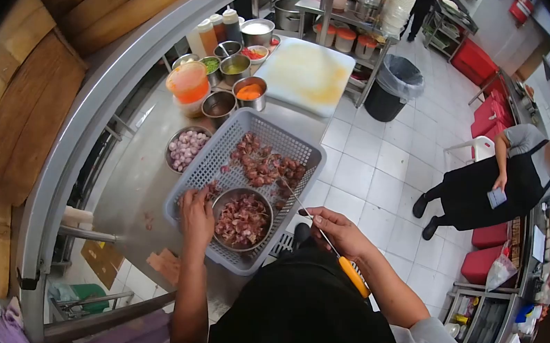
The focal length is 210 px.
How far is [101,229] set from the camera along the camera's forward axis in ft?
1.920

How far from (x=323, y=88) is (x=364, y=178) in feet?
3.228

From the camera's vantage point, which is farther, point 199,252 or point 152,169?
point 152,169

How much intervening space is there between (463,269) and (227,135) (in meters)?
1.940

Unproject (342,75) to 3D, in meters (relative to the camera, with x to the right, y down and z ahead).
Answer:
(0.267, -0.395, 0.764)

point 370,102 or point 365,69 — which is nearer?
point 365,69

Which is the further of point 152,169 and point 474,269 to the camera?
point 474,269

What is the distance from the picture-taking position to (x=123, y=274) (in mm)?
1194

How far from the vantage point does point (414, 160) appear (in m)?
1.532

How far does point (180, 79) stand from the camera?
23.75 inches

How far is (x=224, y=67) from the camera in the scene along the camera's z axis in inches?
29.51

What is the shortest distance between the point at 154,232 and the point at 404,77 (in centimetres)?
182.5

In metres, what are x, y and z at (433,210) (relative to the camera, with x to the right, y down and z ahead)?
(1.320, 0.285, 1.382)

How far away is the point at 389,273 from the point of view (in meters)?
0.346

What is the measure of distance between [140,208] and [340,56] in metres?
0.986

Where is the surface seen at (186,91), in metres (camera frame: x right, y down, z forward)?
(-0.287, -0.266, 0.616)

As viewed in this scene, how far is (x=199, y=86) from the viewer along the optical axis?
2.098ft

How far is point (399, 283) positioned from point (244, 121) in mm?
610

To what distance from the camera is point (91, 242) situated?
4.005 feet

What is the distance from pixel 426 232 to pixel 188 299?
5.486 ft

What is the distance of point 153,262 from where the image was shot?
551 mm

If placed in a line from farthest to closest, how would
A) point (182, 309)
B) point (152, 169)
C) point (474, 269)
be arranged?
1. point (474, 269)
2. point (152, 169)
3. point (182, 309)

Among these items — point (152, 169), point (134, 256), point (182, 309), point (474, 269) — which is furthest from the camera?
point (474, 269)
